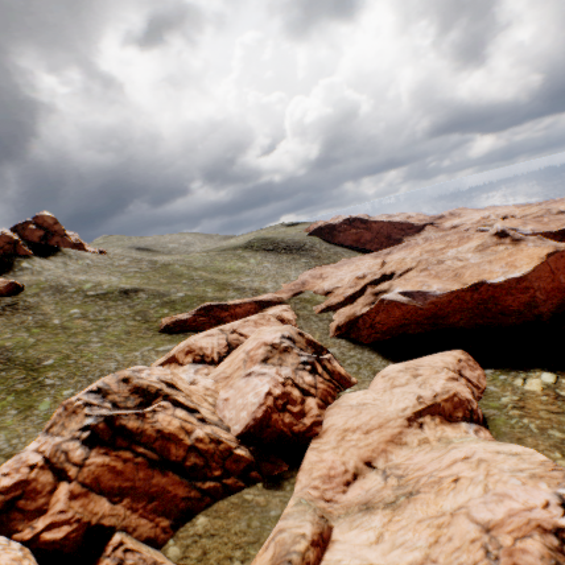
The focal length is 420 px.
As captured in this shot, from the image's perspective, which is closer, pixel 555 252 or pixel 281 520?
pixel 281 520

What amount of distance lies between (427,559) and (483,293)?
3559 cm

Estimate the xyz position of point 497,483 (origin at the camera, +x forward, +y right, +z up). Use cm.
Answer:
(1995, 1087, -1026)

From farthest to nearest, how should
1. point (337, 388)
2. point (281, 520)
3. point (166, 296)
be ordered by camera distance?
point (166, 296), point (337, 388), point (281, 520)

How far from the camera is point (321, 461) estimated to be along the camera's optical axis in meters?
28.4

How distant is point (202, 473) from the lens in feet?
88.5

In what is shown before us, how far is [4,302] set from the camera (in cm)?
5794

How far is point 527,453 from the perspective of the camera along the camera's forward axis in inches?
866

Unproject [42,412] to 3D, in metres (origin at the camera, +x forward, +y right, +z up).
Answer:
(36.38, -21.00, -11.62)

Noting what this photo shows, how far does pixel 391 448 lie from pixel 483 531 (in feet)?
35.6

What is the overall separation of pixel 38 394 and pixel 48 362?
6205mm

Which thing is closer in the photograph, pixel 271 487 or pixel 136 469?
pixel 136 469

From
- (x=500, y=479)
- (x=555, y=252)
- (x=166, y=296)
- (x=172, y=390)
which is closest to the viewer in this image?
(x=500, y=479)

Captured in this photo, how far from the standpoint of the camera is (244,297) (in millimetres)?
64566

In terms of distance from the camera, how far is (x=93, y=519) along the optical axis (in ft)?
73.5

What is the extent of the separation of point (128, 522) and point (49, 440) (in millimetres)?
7766

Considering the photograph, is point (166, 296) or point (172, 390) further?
point (166, 296)

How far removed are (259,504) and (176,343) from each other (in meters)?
28.3

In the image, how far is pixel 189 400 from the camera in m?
32.6

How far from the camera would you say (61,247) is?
77797mm

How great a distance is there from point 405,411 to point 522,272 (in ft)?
84.3

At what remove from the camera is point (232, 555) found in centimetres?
2241

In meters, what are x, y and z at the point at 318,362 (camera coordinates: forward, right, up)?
(37.27, 3.28, -7.40)
